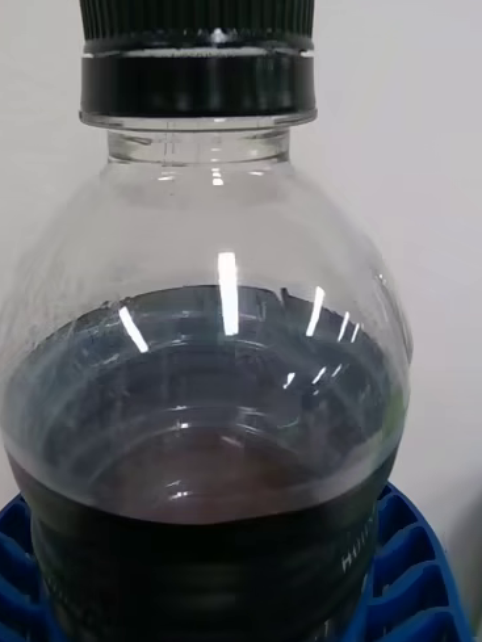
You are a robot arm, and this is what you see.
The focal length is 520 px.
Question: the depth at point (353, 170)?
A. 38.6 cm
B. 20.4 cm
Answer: B

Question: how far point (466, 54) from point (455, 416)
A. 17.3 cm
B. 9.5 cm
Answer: A

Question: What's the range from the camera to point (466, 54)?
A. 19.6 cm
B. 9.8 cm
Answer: A

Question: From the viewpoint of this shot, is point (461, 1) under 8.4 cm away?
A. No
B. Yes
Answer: A

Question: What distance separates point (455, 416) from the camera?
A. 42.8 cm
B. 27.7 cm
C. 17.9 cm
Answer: B

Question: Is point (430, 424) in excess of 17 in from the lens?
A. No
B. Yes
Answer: A

